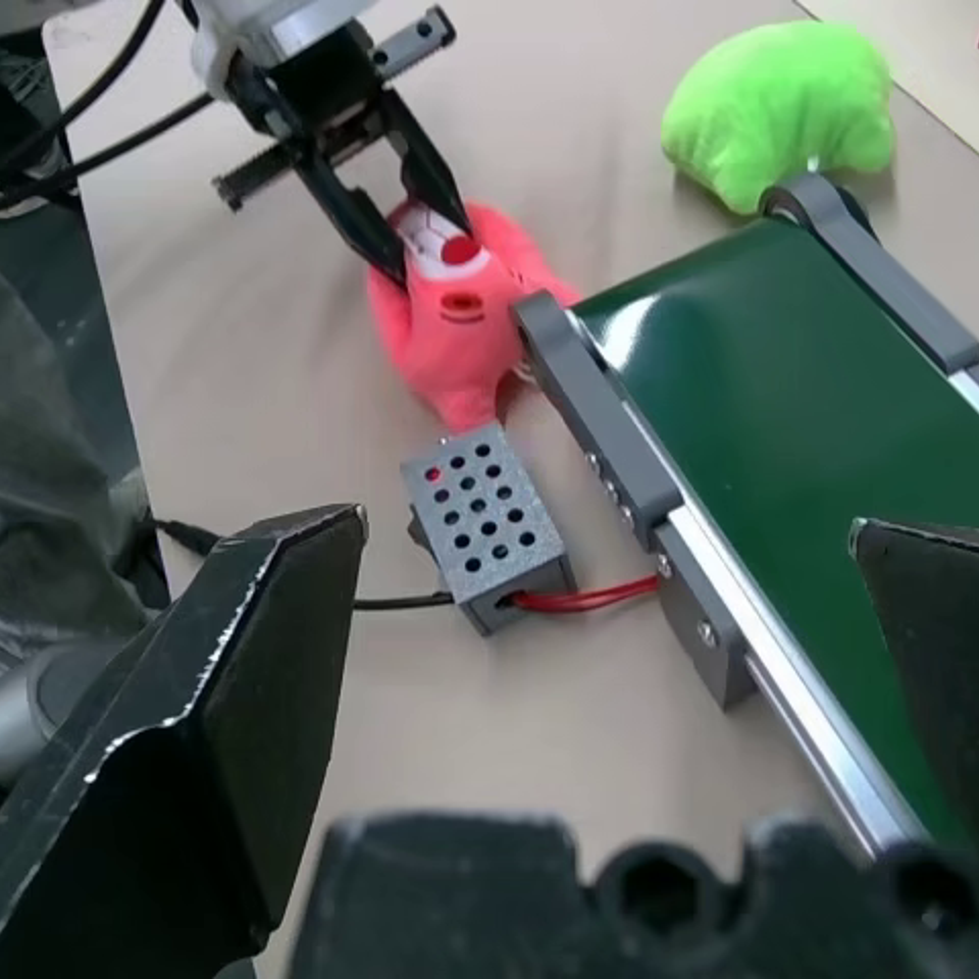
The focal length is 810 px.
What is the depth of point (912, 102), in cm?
37.8
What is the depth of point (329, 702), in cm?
8.6
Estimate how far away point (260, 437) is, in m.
0.331
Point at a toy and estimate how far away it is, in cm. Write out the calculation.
Position in the image: (788, 100)
Opposite edges: (666, 150), (888, 75)
Span in pixels = √((888 − 666)² + (150 − 75)²) = 234 px
Real span ≈ 9.6 cm
Distance from the camera = focal length × real span ÷ span in pixels = 810 × 9.6 ÷ 234 = 33.2 cm
